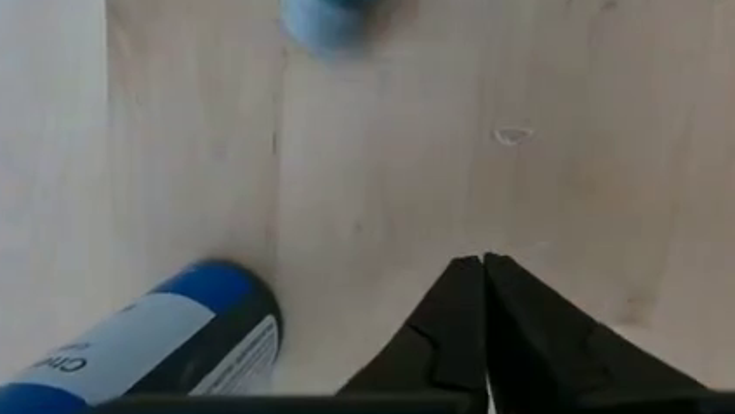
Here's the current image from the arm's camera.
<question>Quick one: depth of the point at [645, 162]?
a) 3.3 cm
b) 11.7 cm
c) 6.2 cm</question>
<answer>b</answer>
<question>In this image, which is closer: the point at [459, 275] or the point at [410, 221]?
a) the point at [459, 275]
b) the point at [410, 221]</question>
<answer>a</answer>
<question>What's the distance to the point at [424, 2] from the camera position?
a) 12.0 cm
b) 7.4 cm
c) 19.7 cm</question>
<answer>a</answer>
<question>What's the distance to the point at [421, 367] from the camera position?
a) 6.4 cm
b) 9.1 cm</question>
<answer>a</answer>
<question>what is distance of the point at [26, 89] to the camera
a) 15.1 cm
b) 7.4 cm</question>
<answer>a</answer>
